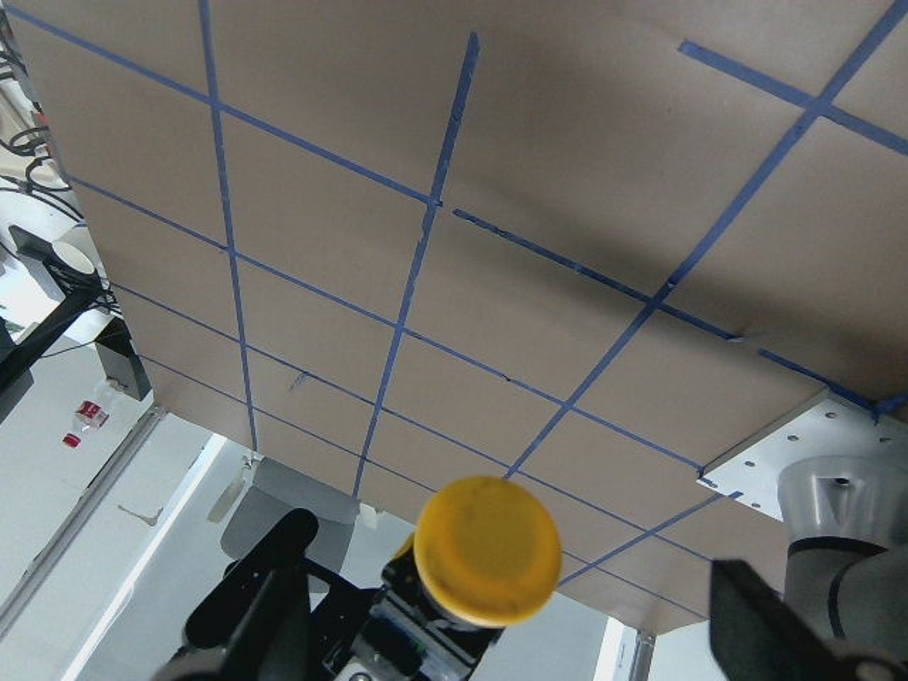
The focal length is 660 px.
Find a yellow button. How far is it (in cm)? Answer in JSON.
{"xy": [487, 546], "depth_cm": 11.8}
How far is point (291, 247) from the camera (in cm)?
78.6
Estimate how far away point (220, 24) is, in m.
0.564
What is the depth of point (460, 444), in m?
1.043
